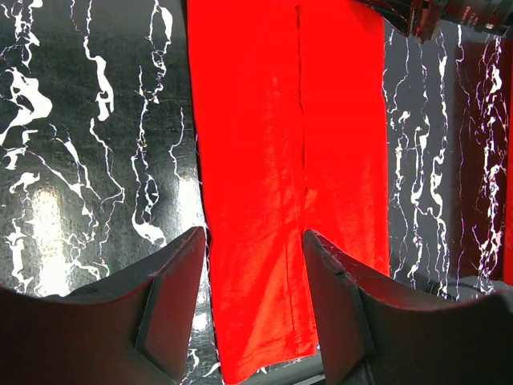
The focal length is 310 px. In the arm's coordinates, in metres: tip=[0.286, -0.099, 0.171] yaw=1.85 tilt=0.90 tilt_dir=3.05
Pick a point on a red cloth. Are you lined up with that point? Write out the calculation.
Red cloth: pixel (285, 71)
Going straight down, the gripper lands at: (183, 208)
Offset right in the picture ≈ 0.100 m
Offset up in the picture ≈ 0.140 m
Picture right, in the arm's axes = (cos(yaw), sin(yaw)) = (cos(1.85), sin(1.85)) = (-0.276, 0.961)
Picture up, in the arm's axes = (-sin(yaw), cos(yaw)) = (-0.961, -0.276)
Move = offset right × picture right + offset up × picture up = 0.100 × (-0.276, 0.961) + 0.140 × (-0.961, -0.276) = (-0.162, 0.057) m
New position = tip + move = (0.286, -0.099) + (-0.162, 0.057) = (0.124, -0.042) m
Distance to move = √((-0.162)² + 0.057²) = 0.172 m
Lined up (within 0.02 m)? 0.172 ≥ 0.02, so no
